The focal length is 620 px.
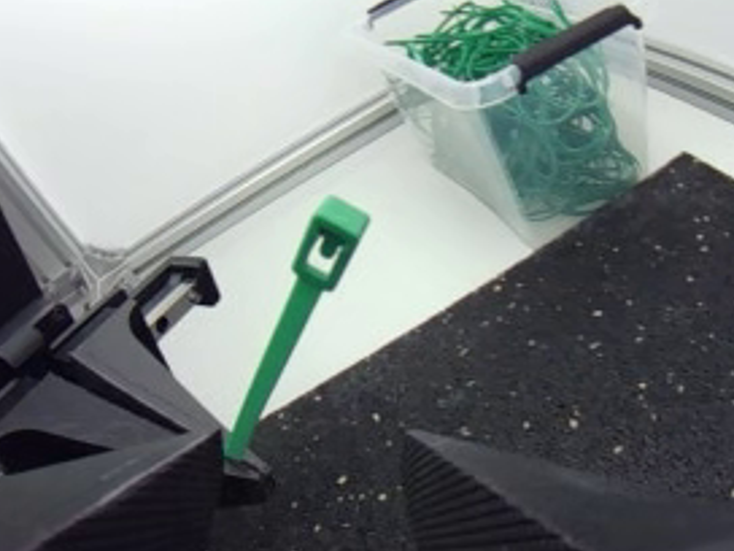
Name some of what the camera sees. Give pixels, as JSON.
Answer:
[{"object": "transparent bin", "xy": [611, 98]}]

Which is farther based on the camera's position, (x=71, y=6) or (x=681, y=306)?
(x=71, y=6)

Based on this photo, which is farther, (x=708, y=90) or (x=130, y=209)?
(x=130, y=209)

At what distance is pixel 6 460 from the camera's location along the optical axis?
15.2 centimetres

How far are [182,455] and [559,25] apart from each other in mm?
530

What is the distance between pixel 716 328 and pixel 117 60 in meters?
0.674

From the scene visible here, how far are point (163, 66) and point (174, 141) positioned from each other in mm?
99

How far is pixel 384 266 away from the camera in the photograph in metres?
0.584

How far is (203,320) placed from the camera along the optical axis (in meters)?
0.645

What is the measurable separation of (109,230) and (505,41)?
549 mm

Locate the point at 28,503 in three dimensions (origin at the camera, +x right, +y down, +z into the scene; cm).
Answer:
(-4.2, 2.9, 6.5)

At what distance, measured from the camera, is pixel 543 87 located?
1.388 ft

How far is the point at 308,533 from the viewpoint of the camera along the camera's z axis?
387mm

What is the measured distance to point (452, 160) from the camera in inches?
23.08

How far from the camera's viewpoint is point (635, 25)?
39.3cm

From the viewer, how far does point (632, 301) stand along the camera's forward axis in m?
0.417

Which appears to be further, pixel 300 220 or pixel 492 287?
pixel 300 220

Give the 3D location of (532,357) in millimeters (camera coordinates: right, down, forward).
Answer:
(117, 57, 419)
